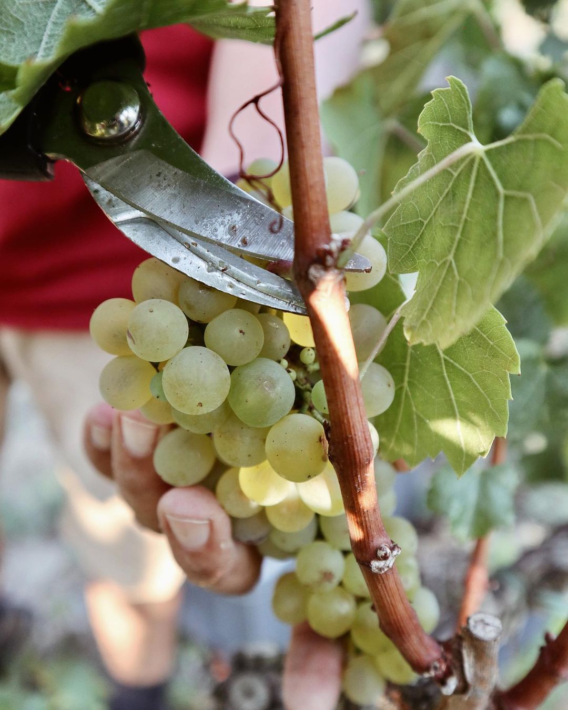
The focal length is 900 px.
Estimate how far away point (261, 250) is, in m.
0.207
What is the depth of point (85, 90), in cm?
21.1
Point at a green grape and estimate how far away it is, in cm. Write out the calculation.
Pixel: (296, 447)
Edge pixels: (293, 414), (300, 480)
Size in the image = sqrt((300 - 293)**2 + (480 - 414)**2) = 66 px
Physical size ~ 1.6 cm
Depth = focal length * physical size / size in the image = 900 * 1.6 / 66 = 21.8 cm
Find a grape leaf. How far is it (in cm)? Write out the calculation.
Pixel: (443, 387)
Edge pixels: (396, 277), (467, 468)
Size in the image = sqrt((467 - 396)**2 + (468 - 277)**2) = 204 px
Physical size ~ 5.1 cm
Depth = focal length * physical size / size in the image = 900 * 5.1 / 204 = 22.5 cm
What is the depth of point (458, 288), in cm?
19.4
